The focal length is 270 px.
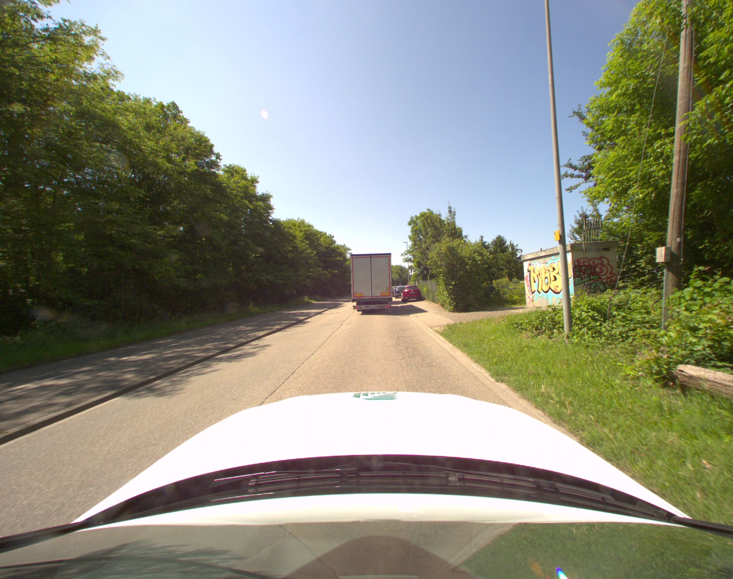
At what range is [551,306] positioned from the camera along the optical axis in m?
6.97

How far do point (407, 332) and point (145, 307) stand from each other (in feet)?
42.0

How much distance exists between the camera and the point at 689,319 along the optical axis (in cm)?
351

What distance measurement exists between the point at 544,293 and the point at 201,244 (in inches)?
863

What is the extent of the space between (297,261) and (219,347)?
24.4 meters

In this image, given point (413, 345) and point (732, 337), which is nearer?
point (732, 337)

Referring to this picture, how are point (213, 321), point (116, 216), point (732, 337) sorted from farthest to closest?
1. point (213, 321)
2. point (116, 216)
3. point (732, 337)

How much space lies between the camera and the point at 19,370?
6.76m

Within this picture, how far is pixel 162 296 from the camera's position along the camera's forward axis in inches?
633

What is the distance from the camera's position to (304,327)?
13090mm

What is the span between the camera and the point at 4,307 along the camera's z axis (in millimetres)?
10138

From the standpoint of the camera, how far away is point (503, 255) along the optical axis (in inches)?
2439

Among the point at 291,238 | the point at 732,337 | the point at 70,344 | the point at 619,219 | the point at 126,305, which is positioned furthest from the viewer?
the point at 291,238

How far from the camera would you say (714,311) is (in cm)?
353

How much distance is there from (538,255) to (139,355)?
15713 mm

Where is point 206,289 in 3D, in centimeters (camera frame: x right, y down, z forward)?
(-1160, 9, 1923)

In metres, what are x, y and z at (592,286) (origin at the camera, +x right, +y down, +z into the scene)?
(8.62, -0.04, 10.69)

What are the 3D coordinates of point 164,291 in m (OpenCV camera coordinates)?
(-12.06, 0.18, 15.96)

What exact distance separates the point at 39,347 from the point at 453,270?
1592 cm

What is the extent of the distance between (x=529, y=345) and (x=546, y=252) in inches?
332

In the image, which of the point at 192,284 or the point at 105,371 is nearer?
the point at 105,371

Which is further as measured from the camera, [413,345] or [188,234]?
[188,234]

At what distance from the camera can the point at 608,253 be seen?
1071cm
